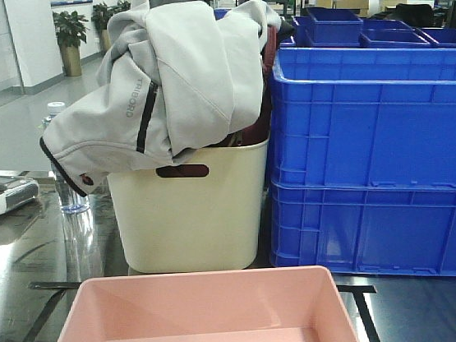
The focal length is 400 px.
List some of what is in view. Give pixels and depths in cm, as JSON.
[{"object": "pink plastic bin", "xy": [290, 327], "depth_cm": 57.4}, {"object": "cream plastic basket", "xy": [202, 211], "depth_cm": 62.6}, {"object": "white handheld device", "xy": [2, 194], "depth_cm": 82.6}, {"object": "clear water bottle", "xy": [73, 201], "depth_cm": 86.7}, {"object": "grey jacket", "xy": [173, 80], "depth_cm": 45.9}]
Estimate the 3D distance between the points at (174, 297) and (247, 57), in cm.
33.2
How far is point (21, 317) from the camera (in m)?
0.60
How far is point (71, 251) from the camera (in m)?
0.76
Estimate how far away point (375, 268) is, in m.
0.68
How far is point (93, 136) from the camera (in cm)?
48.3
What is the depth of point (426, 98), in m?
0.56
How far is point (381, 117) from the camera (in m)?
0.57
